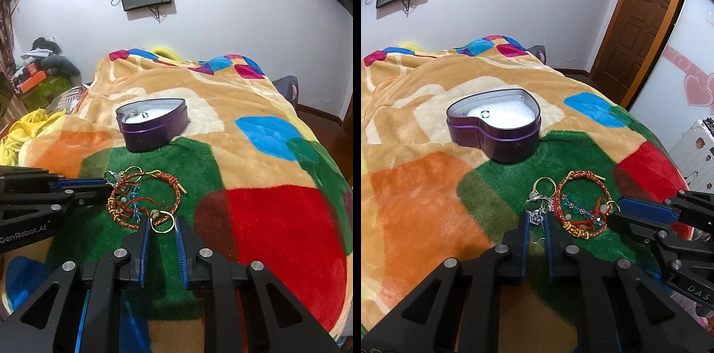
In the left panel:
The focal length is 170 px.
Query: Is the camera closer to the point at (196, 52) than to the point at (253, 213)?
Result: No
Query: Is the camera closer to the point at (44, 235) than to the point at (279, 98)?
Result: Yes
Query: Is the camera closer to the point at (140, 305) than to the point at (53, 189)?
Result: Yes
